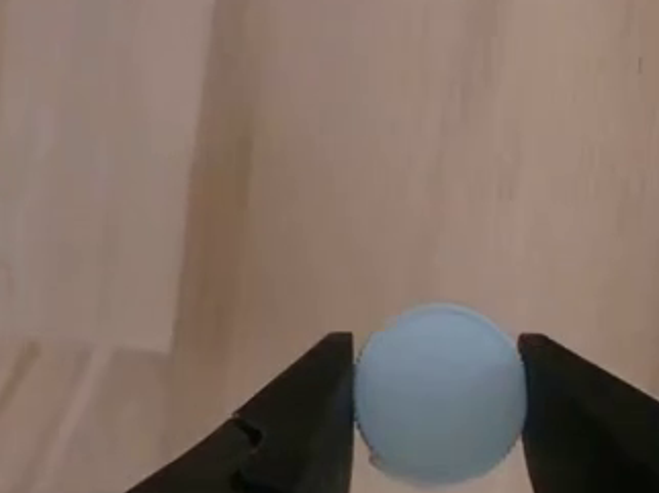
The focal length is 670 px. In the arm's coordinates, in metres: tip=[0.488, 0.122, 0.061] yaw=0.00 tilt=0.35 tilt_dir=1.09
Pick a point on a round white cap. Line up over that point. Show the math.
Round white cap: pixel (438, 393)
Spot straight below the gripper: (449, 357)
Gap right in the image ~ -0.006 m
Gap up in the image ~ -0.001 m
Image right, in the arm's axes = (cos(yaw), sin(yaw)) = (cos(0.00), sin(0.00)) = (1.000, 0.000)
Image up, in the arm's axes = (-sin(yaw), cos(yaw)) = (0.000, 1.000)
Move = gap right * image right + gap up * image up = -0.006 * (1.000, 0.000) + (-0.001) * (0.000, 1.000) = (-0.006, -0.001) m
New position = tip + move = (0.488, 0.122) + (-0.006, -0.001) = (0.482, 0.121) m
Distance to move = sqrt((-0.006)**2 + (-0.001)**2) = 0.006 m
Lined up before the move (within 0.02 m)? 0.006 < 0.02, so yes
